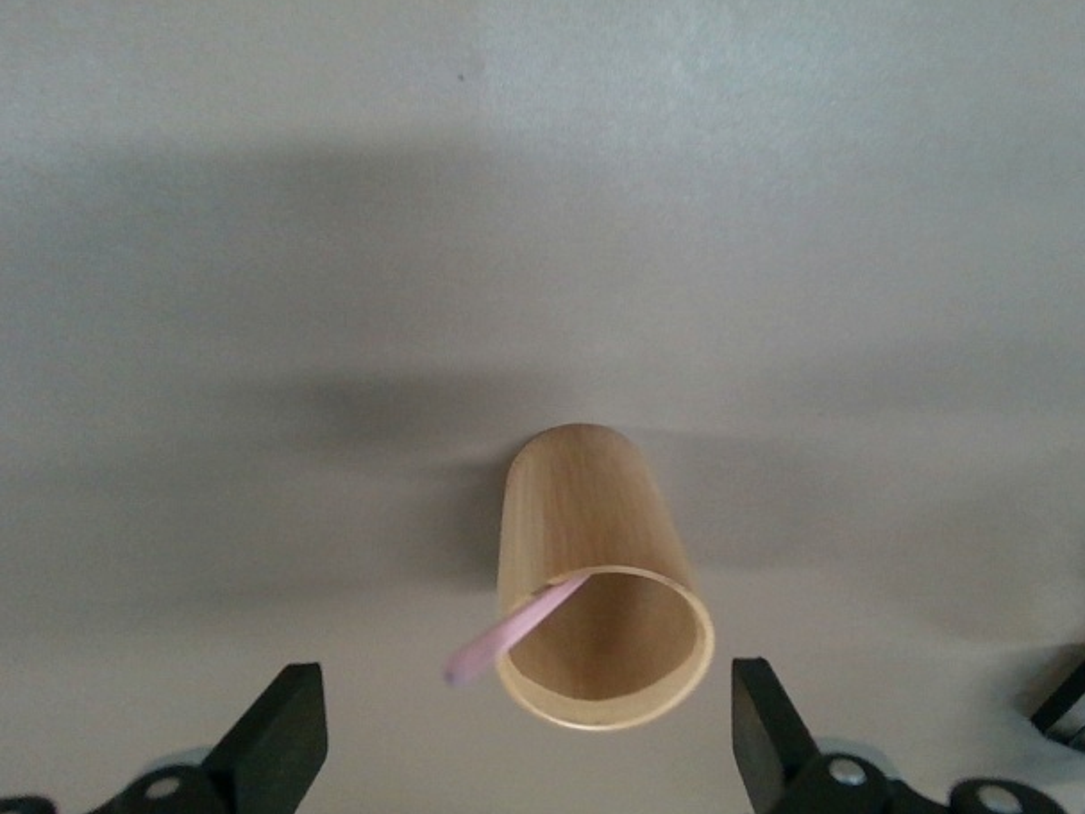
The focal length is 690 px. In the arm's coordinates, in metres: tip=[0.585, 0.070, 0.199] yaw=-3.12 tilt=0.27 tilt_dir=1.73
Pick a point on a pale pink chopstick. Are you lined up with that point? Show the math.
Pale pink chopstick: at (478, 653)
Where the gripper would land: (534, 387)
Error right in the image: about -0.013 m
Error up in the image: about -0.001 m
Image right, in the arm's axes = (cos(yaw), sin(yaw)) = (cos(-3.12), sin(-3.12)) = (-1.000, -0.022)
Image up, in the arm's axes = (-sin(yaw), cos(yaw)) = (0.022, -1.000)
Move = error right * image right + error up * image up = -0.013 * (-1.000, -0.022) + (-0.001) * (0.022, -1.000) = (0.013, 0.001) m
Goal = tip + move = (0.585, 0.070) + (0.013, 0.001) = (0.598, 0.071) m
Distance to move = sqrt(0.013^2 + 0.001^2) = 0.013 m
Lined up (within 0.02 m)? 0.013 < 0.02, so yes
